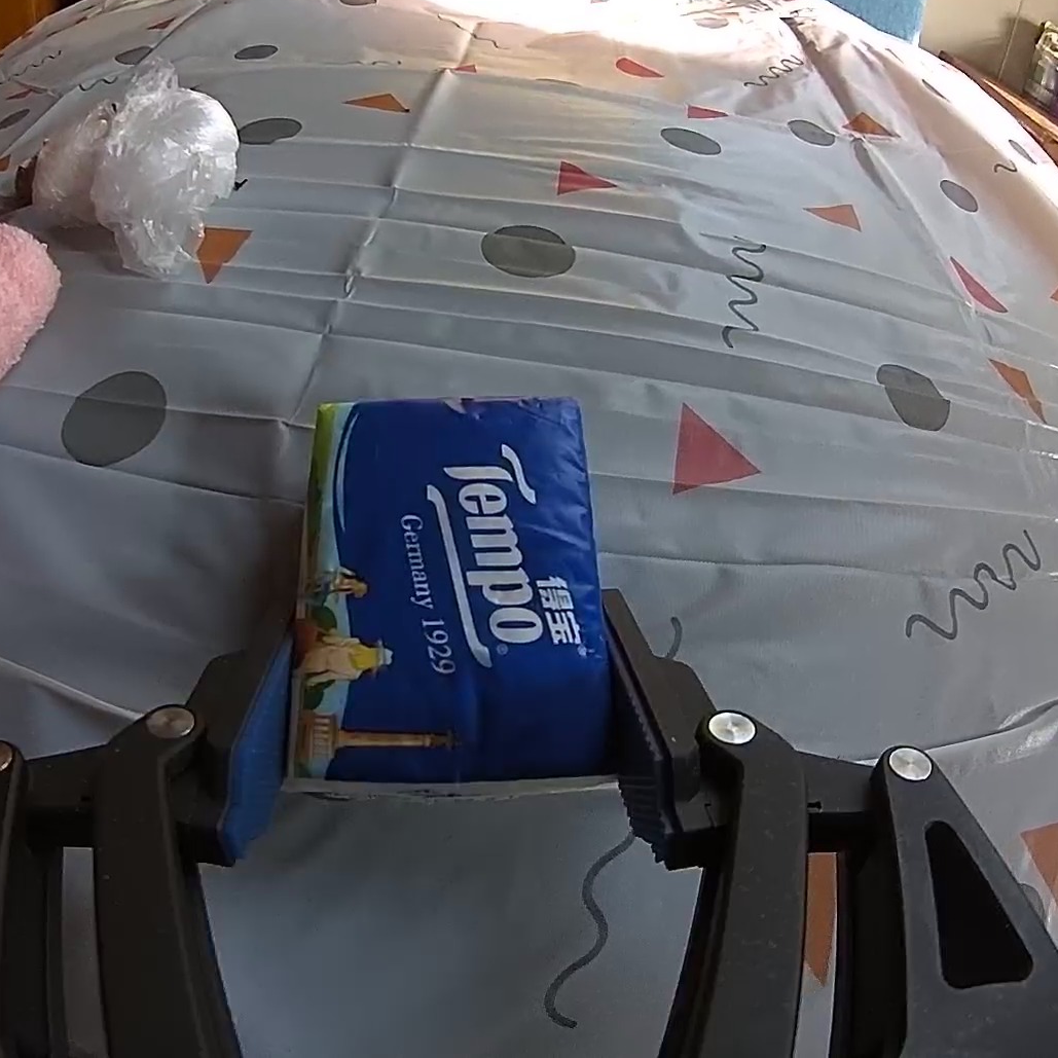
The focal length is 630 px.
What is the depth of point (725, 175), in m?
0.251
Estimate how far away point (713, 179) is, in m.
0.248
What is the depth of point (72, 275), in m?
0.189
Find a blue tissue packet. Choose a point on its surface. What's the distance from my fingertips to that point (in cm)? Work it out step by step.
Where the fingertips would meet: at (454, 614), depth ~ 12.9 cm
Blue tissue packet: at (450, 652), depth ~ 9.5 cm
Ahead = object depth - fingertip depth = 9.5 - 12.9 = -3.4 cm
Right of the fingertips ~ -0.1 cm
Down from the fingertips ~ -0.3 cm
Straight-line distance = sqrt(ahead**2 + right**2 + down**2) = sqrt((-3.4)**2 + (-0.1)**2 + (-0.3)**2) = 3.4 cm
